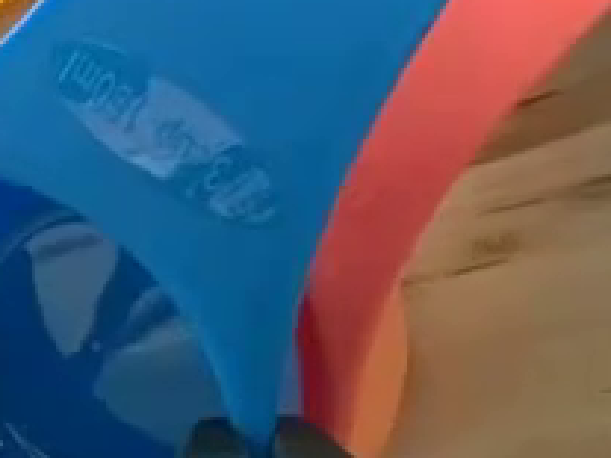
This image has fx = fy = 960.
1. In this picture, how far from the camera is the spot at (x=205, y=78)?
About 98 millimetres
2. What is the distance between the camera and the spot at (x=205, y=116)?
About 98 millimetres
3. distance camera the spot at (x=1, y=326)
About 140 millimetres
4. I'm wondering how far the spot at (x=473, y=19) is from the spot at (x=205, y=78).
About 48 millimetres
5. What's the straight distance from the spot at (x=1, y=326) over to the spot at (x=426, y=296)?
About 83 millimetres
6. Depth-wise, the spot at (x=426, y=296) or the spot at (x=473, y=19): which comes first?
The spot at (x=473, y=19)
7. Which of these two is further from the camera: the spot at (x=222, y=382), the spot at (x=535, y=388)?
The spot at (x=535, y=388)
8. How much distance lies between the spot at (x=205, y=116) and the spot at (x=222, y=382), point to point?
About 28 millimetres
